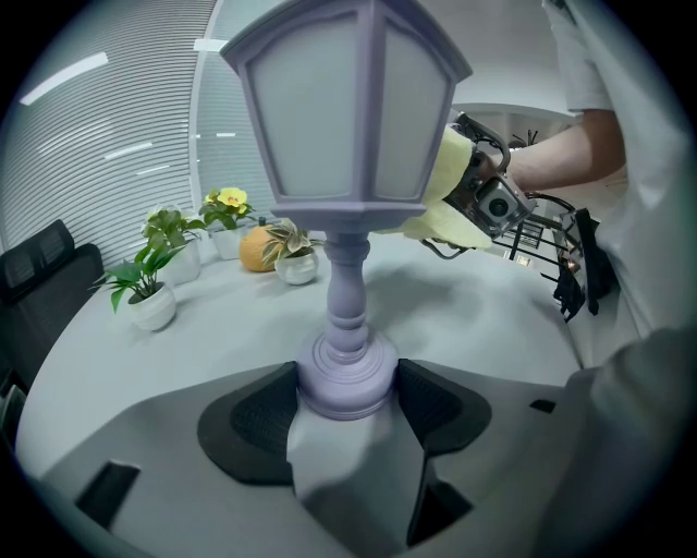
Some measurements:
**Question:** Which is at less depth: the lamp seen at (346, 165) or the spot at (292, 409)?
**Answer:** the lamp seen at (346, 165)

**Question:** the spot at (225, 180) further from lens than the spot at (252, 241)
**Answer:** yes

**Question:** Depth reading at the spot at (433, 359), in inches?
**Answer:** about 4.7 in

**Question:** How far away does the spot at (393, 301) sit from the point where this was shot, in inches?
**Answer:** about 7.6 in

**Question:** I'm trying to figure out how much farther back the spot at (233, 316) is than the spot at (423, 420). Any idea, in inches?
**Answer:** about 3.9 in

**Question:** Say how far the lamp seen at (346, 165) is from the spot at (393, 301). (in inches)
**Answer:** about 7.0 in

